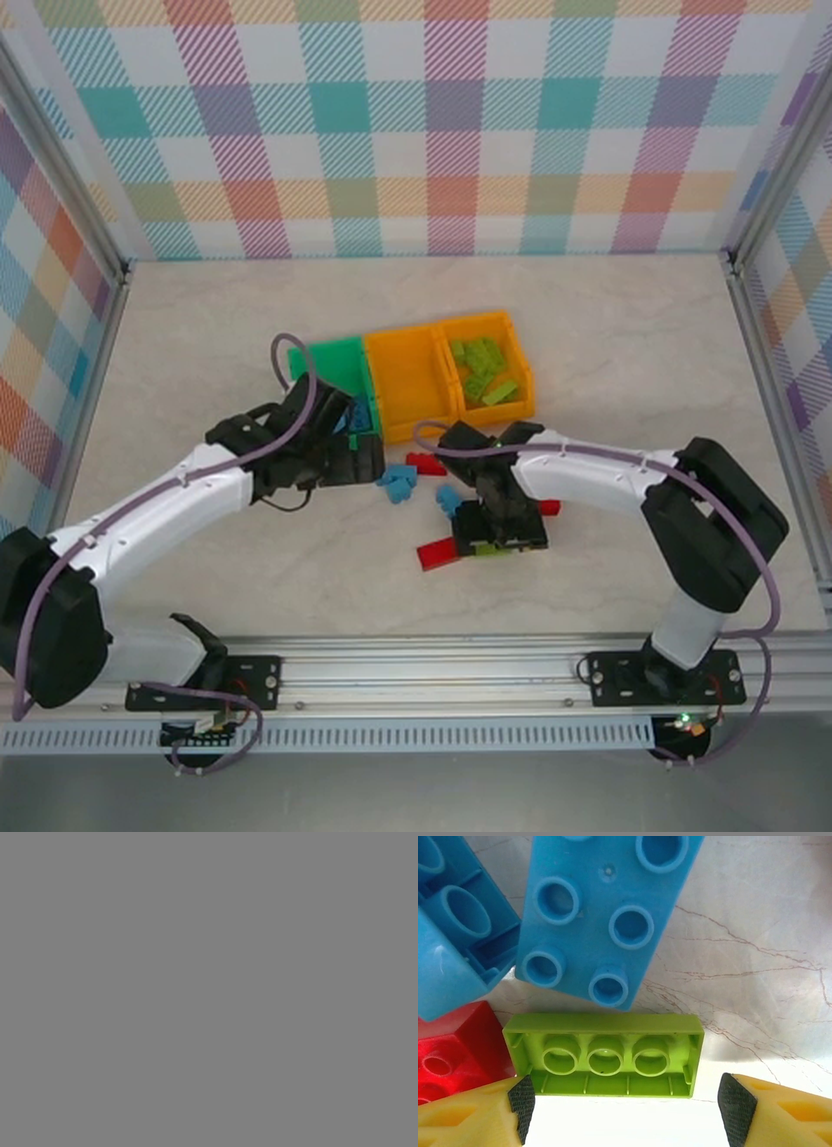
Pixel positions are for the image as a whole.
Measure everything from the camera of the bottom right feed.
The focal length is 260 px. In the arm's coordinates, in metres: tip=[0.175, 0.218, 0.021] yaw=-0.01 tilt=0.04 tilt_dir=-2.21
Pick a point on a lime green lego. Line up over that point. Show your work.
Lime green lego: at (606, 1057)
Where the gripper would land: (626, 1080)
Error right in the picture: about -0.007 m
Error up in the picture: about 0.009 m
Picture right, in the arm's axes = (cos(yaw), sin(yaw)) = (cos(-0.01), sin(-0.01)) = (1.000, -0.010)
Picture up, in the arm's axes = (-sin(yaw), cos(yaw)) = (0.010, 1.000)
Move = error right * picture right + error up * picture up = -0.007 * (1.000, -0.010) + 0.009 * (0.010, 1.000) = (-0.007, 0.009) m
Goal = tip + move = (0.175, 0.218) + (-0.007, 0.009) = (0.168, 0.227) m
Distance to move = sqrt((-0.007)^2 + 0.009^2) = 0.011 m
Already lined up (within 0.02 m)? 0.011 < 0.02, so yes
